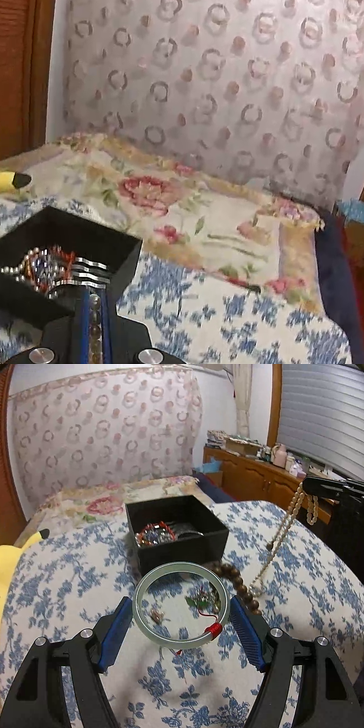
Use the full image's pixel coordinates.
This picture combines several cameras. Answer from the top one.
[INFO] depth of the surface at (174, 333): 29 cm.
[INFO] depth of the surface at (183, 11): 188 cm.
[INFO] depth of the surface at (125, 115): 220 cm.
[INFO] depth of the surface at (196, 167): 223 cm.
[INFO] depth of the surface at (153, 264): 38 cm.
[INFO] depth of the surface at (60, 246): 35 cm.
